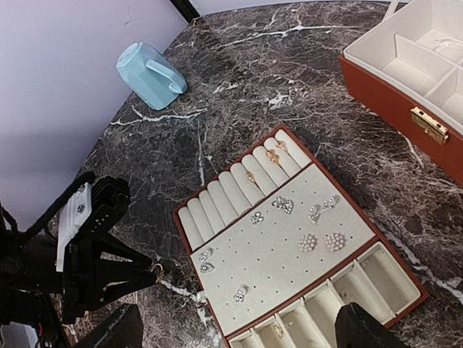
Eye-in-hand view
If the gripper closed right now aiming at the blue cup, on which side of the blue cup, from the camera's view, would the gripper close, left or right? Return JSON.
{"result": "right"}
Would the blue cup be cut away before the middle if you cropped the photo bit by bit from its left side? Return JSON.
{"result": "yes"}
